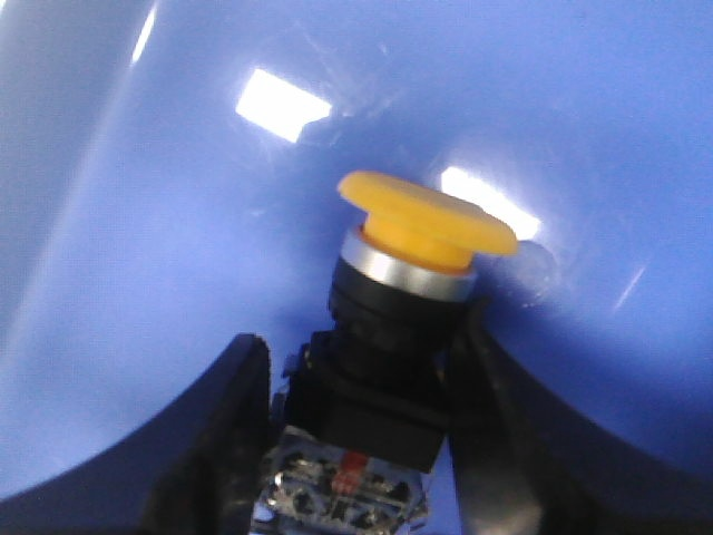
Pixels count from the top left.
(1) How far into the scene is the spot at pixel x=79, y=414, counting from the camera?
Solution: Looks like 145 mm.
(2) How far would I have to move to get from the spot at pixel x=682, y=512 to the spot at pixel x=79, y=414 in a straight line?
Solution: Around 139 mm, point to point.
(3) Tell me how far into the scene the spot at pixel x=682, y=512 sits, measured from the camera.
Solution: That's 59 mm.
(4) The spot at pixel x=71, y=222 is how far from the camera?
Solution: I'd say 135 mm.
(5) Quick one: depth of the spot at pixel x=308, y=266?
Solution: It's 137 mm away.
